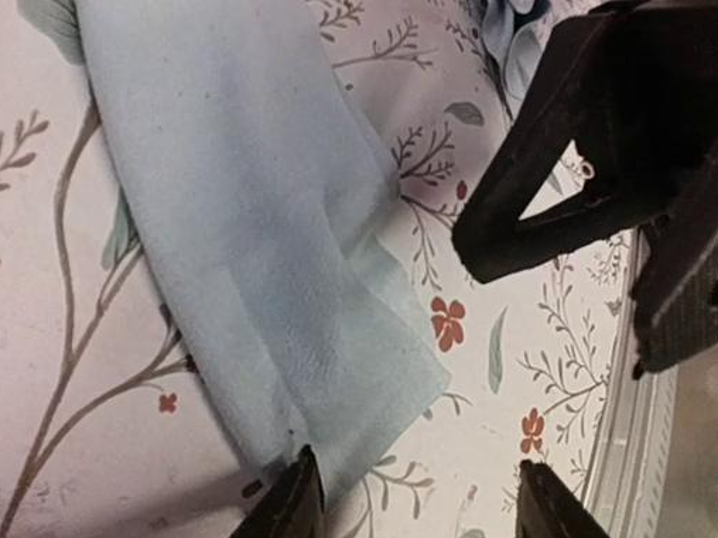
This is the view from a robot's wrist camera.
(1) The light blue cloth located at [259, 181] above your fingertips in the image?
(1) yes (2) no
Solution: 1
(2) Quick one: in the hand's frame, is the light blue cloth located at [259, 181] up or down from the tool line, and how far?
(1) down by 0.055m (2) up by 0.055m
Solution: 2
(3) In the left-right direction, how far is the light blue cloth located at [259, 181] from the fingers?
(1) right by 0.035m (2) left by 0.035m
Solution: 2
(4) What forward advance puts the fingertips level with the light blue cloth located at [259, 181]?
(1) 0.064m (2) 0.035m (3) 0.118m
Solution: 2
